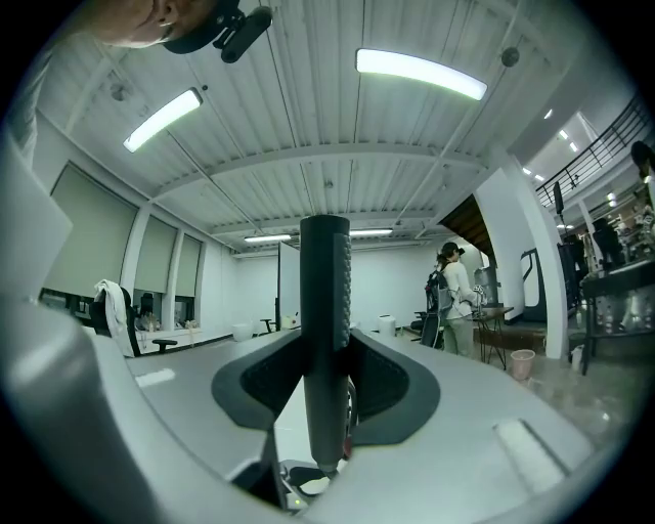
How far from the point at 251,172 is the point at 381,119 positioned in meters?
1.867

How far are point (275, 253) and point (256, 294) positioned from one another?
1364 mm

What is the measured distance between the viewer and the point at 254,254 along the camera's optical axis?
4384 millimetres

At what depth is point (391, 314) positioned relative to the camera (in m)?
4.030

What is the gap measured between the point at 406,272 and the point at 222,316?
542.4cm

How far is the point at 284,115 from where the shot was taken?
1.256 m

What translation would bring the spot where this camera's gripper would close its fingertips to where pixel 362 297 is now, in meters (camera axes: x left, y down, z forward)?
(-0.996, 1.082, 4.111)

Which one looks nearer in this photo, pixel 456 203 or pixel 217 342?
pixel 456 203

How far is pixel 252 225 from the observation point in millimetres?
3302

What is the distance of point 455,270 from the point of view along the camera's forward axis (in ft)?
4.095

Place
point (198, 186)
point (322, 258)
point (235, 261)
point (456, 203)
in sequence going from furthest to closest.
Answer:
point (235, 261) → point (456, 203) → point (198, 186) → point (322, 258)

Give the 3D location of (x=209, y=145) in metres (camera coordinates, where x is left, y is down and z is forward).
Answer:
(1.474, -1.387, 1.398)

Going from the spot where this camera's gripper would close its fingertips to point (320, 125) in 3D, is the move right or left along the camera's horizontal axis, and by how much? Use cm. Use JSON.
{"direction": "left", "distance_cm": 6.8}

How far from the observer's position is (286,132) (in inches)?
57.60

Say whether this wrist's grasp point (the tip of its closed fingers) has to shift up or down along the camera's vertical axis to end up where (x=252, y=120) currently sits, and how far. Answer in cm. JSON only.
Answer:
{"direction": "up", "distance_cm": 152.4}

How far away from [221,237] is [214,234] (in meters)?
0.378

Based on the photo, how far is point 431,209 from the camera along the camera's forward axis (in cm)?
315.7

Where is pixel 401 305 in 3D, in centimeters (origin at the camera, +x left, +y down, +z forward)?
(-211.3, 138.6, 407.0)

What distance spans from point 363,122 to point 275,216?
8.171 feet

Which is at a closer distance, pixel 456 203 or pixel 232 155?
pixel 232 155

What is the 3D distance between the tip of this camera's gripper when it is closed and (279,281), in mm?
1360

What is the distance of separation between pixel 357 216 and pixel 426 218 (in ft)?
5.373

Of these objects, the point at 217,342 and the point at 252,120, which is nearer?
the point at 252,120

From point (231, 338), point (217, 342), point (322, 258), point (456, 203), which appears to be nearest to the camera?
point (322, 258)

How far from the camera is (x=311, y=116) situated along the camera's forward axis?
1.298 m

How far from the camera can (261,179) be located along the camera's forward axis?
216.3 cm

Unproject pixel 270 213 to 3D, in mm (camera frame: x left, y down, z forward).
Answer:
(1208, -927, 3119)
